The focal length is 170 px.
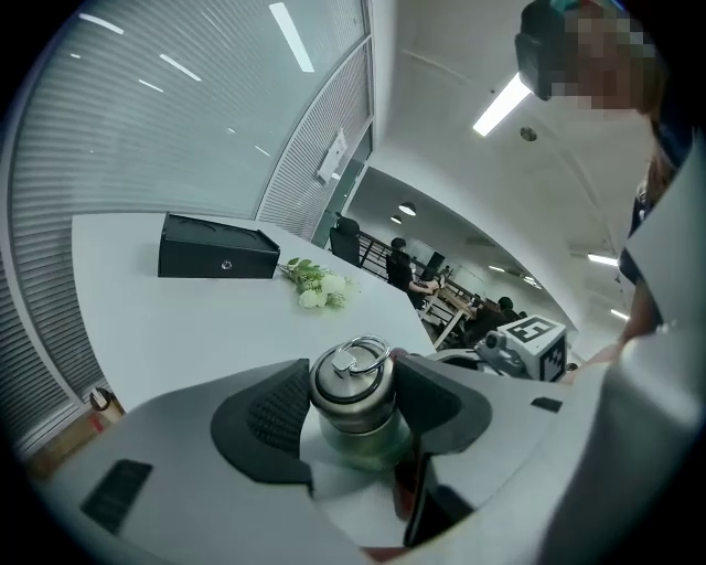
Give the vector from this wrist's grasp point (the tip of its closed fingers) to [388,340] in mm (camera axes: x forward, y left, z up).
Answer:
(277, -84, -97)

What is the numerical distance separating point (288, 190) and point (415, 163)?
258.3cm

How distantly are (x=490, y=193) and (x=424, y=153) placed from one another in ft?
4.781

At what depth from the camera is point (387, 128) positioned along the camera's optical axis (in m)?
2.292

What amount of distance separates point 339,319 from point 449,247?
425.6 centimetres

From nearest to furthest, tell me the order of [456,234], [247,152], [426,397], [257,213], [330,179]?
[426,397], [247,152], [257,213], [330,179], [456,234]

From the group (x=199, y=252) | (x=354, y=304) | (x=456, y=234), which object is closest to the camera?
(x=199, y=252)

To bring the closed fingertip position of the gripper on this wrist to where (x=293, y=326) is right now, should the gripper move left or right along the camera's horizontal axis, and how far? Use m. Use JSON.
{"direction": "left", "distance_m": 0.110}

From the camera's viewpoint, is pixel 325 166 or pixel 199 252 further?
pixel 325 166

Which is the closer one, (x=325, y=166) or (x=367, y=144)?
(x=325, y=166)

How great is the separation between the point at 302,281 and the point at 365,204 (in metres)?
3.840

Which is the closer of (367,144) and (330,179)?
(330,179)

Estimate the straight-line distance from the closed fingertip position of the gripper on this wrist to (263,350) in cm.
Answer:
16.6

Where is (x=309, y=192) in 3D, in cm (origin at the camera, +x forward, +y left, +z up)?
(139.4, 37.7, 78.7)

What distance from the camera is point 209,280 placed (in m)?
0.259

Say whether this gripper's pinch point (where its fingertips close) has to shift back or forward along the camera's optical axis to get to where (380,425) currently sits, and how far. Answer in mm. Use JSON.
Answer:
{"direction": "back", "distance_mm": 33}

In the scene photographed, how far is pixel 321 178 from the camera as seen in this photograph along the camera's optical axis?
1.433m

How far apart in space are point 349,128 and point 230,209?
142.9 centimetres

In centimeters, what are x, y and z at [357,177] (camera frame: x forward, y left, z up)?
(259.0, -12.0, 174.5)

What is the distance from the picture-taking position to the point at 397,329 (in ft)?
1.533

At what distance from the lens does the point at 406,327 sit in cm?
51.4

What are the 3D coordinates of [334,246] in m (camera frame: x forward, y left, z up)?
(1.251, 0.123, 0.247)

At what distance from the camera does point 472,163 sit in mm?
2271

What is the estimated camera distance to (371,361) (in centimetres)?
8.3

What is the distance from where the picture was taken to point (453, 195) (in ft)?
8.459

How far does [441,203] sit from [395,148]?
1303 millimetres

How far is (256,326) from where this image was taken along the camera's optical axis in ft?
0.777
